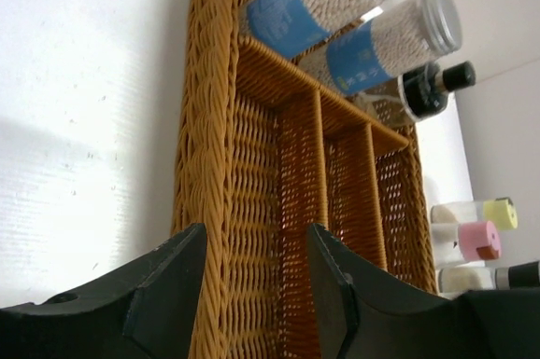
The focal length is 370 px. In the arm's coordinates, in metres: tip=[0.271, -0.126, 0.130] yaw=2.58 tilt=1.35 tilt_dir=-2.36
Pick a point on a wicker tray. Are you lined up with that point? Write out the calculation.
Wicker tray: at (275, 159)
Spot straight below the gripper: (130, 265)
Offset right in the picture ≈ 0.116 m
Offset up in the picture ≈ 0.107 m
Picture right, in the arm's axes = (cos(yaw), sin(yaw)) = (cos(2.58), sin(2.58)) = (-0.846, 0.533)
Picture up, in the arm's axes = (-sin(yaw), cos(yaw)) = (-0.533, -0.846)
Move = offset right × picture right + offset up × picture up = 0.116 × (-0.846, 0.533) + 0.107 × (-0.533, -0.846) = (-0.155, -0.029) m
New position = tip + move = (0.271, -0.126) + (-0.155, -0.029) = (0.116, -0.155) m
Length of the move = √((-0.155)² + (-0.029)²) = 0.158 m
Lined up (within 0.02 m)? 0.158 ≥ 0.02, so no
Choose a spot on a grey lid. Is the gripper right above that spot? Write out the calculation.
Grey lid: at (440, 15)
Spot straight below the gripper: (130, 265)
Offset right in the picture ≈ 0.156 m
Offset up in the picture ≈ 0.199 m
Picture right, in the arm's axes = (cos(yaw), sin(yaw)) = (cos(2.58), sin(2.58)) = (-0.846, 0.533)
Picture up, in the arm's axes = (-sin(yaw), cos(yaw)) = (-0.533, -0.846)
Move = offset right × picture right + offset up × picture up = 0.156 × (-0.846, 0.533) + 0.199 × (-0.533, -0.846) = (-0.238, -0.085) m
New position = tip + move = (0.271, -0.126) + (-0.238, -0.085) = (0.033, -0.211) m
Length of the move = √((-0.238)² + (-0.085)²) = 0.253 m
Lined up (within 0.02 m)? 0.253 ≥ 0.02, so no
